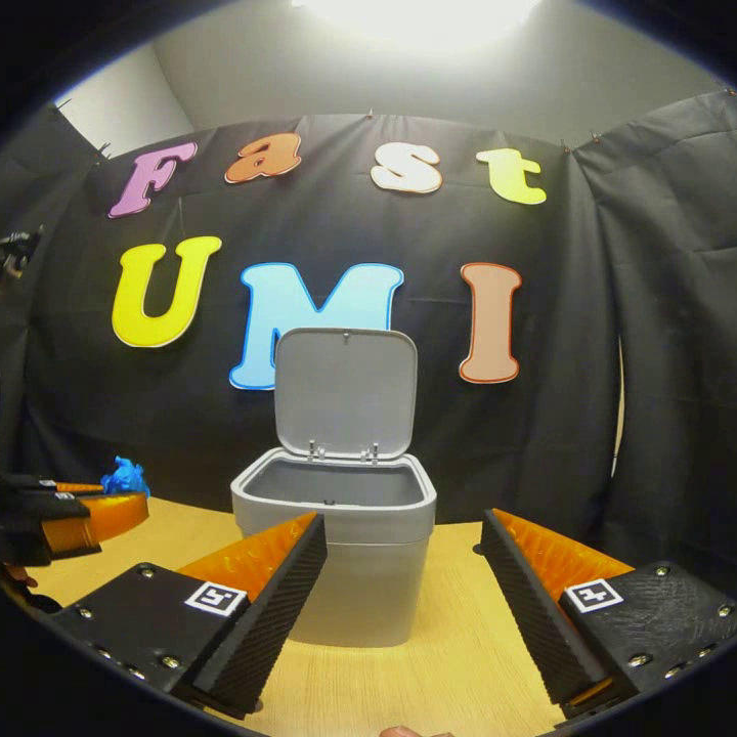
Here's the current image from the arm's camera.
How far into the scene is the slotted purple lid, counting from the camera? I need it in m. Slotted purple lid not found.
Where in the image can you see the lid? <345, 392>
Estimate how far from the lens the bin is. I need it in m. 0.247
